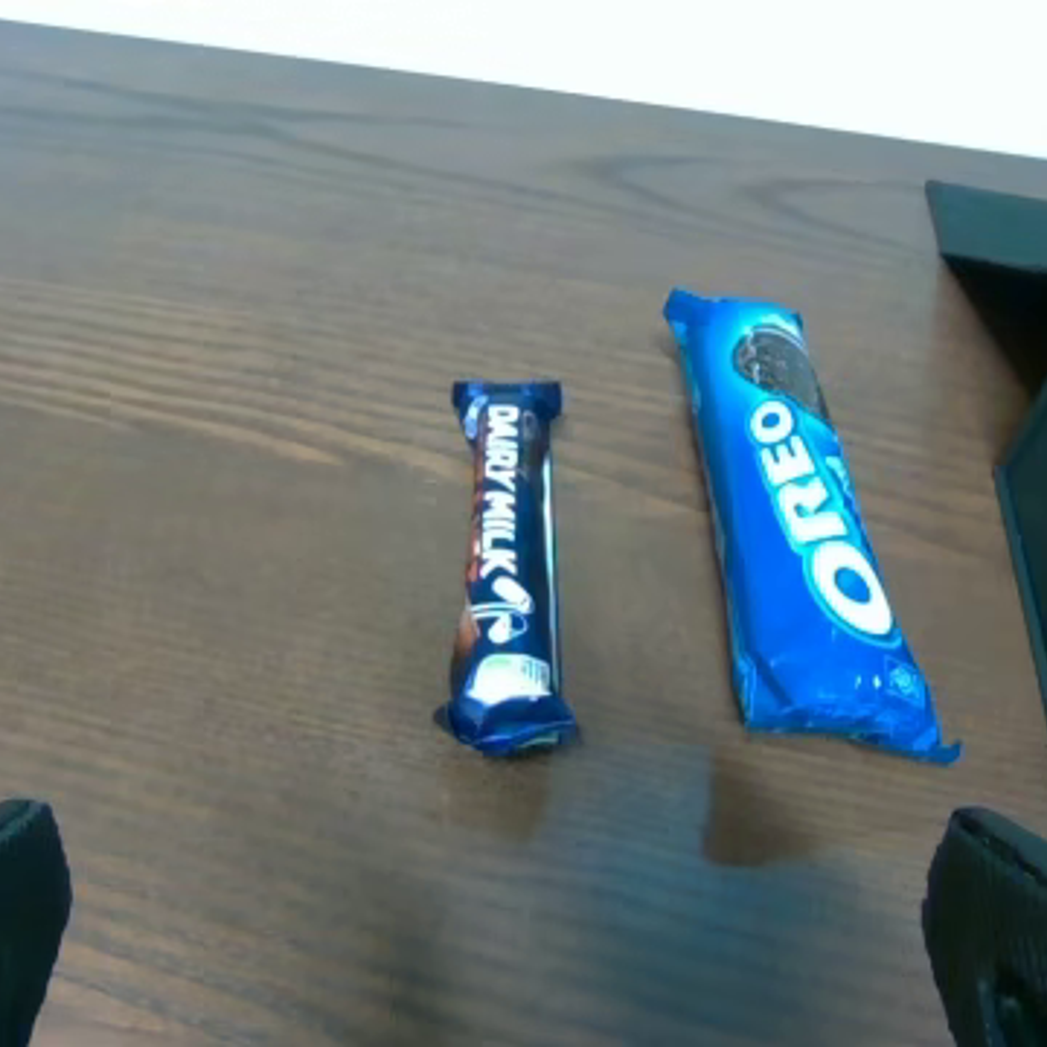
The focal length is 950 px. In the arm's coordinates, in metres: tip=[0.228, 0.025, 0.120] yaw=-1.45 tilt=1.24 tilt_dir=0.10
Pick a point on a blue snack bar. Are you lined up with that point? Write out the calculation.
Blue snack bar: pixel (827, 679)
Spot straight below the gripper: below the picture
Offset right in the picture ≈ 0.094 m
Offset up in the picture ≈ 0.098 m
Picture right, in the arm's axes = (cos(yaw), sin(yaw)) = (cos(-1.45), sin(-1.45)) = (0.121, -0.993)
Picture up, in the arm's axes = (-sin(yaw), cos(yaw)) = (0.993, 0.121)
Move = offset right × picture right + offset up × picture up = 0.094 × (0.121, -0.993) + 0.098 × (0.993, 0.121) = (0.109, -0.081) m
Target = tip + move = (0.228, 0.025) + (0.109, -0.081) = (0.337, -0.056) m
Length of the move = √(0.109² + (-0.081)²) = 0.136 m
Lined up (within 0.02 m)? 0.136 ≥ 0.02, so no
